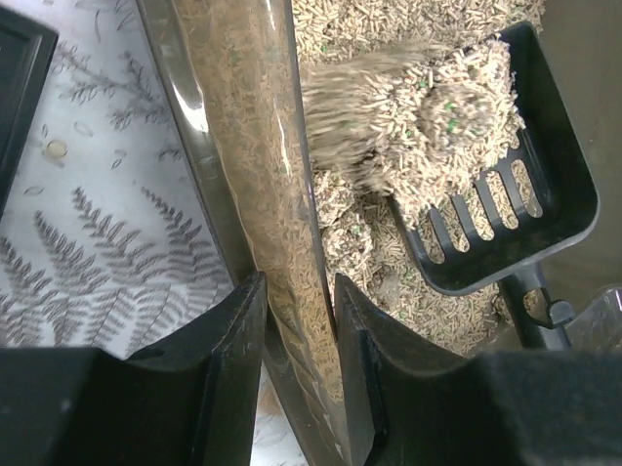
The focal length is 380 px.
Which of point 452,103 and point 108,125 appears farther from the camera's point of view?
point 452,103

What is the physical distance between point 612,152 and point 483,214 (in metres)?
0.105

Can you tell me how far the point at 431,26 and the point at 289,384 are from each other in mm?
201

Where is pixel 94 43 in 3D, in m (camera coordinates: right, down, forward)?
(-0.096, -0.083, 0.166)

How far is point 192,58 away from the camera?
0.110 m

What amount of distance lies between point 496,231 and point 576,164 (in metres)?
0.054

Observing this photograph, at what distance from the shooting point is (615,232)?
0.848ft

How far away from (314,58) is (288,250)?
11.0 cm

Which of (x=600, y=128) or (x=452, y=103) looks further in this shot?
(x=600, y=128)

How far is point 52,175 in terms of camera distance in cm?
16.9

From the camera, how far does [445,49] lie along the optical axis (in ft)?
0.662

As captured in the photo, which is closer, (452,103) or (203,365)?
(203,365)

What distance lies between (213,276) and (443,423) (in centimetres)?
18.3

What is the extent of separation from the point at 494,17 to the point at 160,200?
216 millimetres

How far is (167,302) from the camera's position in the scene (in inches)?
7.89

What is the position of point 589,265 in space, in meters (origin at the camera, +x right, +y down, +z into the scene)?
(0.188, 0.022, 0.260)

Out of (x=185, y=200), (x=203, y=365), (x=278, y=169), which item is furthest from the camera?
(x=185, y=200)

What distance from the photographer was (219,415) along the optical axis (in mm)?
61

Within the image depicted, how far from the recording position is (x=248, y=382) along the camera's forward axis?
0.295 feet

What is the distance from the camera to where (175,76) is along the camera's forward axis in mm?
111

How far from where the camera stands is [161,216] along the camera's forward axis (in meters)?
0.191

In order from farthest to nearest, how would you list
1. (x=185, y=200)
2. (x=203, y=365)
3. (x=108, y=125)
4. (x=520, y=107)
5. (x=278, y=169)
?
1. (x=520, y=107)
2. (x=185, y=200)
3. (x=108, y=125)
4. (x=278, y=169)
5. (x=203, y=365)

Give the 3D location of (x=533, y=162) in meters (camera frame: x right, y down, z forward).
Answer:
(0.132, -0.042, 0.227)
